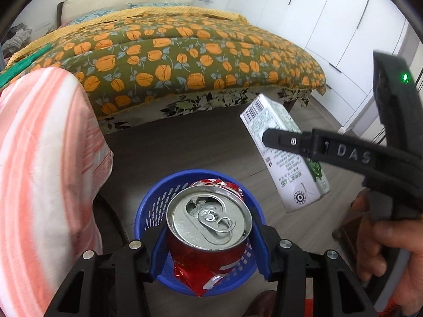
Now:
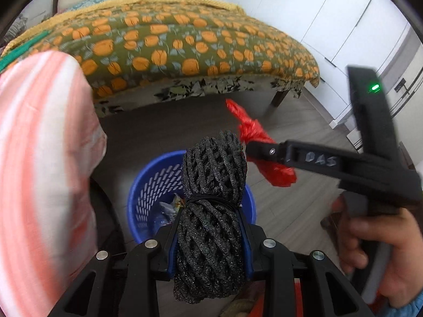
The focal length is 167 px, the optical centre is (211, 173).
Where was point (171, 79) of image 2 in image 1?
[177, 94]
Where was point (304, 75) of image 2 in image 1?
[311, 83]
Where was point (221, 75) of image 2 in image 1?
[227, 88]
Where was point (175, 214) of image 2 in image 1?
hidden
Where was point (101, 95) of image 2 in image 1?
[106, 112]
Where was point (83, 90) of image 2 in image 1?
[81, 114]
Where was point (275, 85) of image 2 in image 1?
[282, 95]
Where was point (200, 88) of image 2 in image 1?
[207, 102]
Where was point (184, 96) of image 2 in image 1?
[191, 111]
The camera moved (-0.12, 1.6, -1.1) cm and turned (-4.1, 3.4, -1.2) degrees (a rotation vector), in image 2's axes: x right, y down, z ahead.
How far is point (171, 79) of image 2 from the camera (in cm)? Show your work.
Same point in image 1: (177, 94)
Lens distortion: too large to triangulate
Depth by eye ≈ 38.5 cm
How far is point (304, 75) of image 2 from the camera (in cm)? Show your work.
Same point in image 1: (311, 83)
Lens distortion: too large to triangulate
Depth by eye ≈ 64.4 cm
